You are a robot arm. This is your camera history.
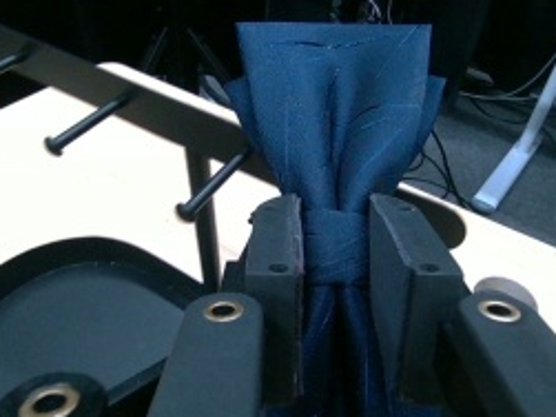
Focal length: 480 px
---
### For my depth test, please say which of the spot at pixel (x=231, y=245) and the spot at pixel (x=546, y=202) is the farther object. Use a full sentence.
Of the spot at pixel (x=231, y=245) and the spot at pixel (x=546, y=202), the one sitting further away is the spot at pixel (x=546, y=202).

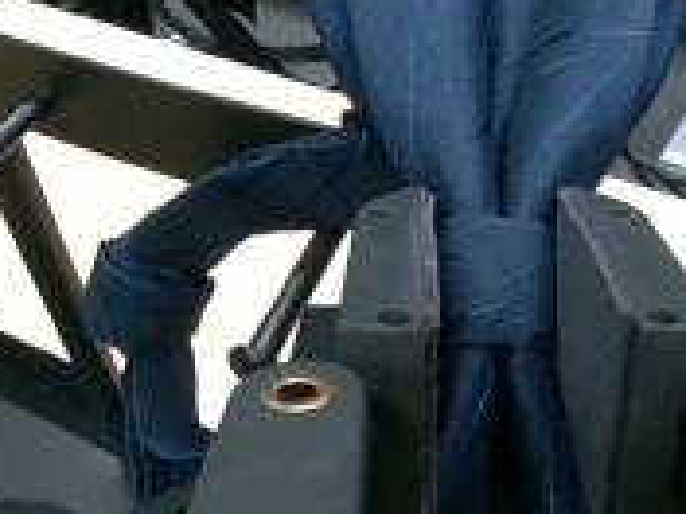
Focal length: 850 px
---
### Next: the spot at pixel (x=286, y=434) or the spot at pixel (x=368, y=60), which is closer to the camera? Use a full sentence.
Measured from the camera, the closer of the spot at pixel (x=286, y=434) and the spot at pixel (x=368, y=60) is the spot at pixel (x=286, y=434).

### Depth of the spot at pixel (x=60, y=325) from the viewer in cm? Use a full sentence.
The depth at the spot at pixel (x=60, y=325) is 24.9 cm.

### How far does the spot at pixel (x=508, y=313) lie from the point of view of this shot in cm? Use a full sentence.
Looking through the camera, the spot at pixel (x=508, y=313) is about 10.3 cm away.

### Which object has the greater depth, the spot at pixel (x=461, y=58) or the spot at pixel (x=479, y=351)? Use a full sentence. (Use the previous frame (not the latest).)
From the camera's viewpoint, the farther of the spot at pixel (x=461, y=58) and the spot at pixel (x=479, y=351) is the spot at pixel (x=461, y=58).

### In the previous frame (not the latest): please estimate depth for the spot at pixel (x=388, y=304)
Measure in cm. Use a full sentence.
The camera is separated from the spot at pixel (x=388, y=304) by 8.7 cm.

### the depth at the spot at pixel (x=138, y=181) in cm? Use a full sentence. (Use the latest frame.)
Looking through the camera, the spot at pixel (x=138, y=181) is about 43.4 cm away.

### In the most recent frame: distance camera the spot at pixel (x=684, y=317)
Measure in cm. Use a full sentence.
The range from the camera to the spot at pixel (x=684, y=317) is 7.6 cm.

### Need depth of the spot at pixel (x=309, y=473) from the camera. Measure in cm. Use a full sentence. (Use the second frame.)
The camera is separated from the spot at pixel (x=309, y=473) by 6.3 cm.

